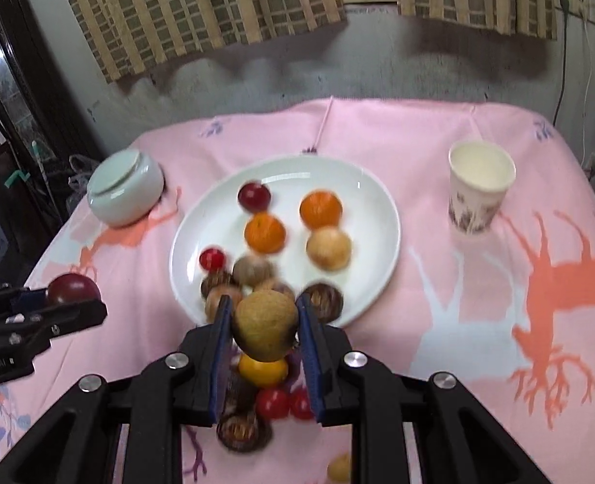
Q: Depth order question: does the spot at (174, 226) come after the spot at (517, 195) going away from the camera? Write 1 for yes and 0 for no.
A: 1
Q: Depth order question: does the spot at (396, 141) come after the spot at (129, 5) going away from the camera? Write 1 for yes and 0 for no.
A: 0
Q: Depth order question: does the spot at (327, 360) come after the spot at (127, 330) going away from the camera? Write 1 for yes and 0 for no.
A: 0
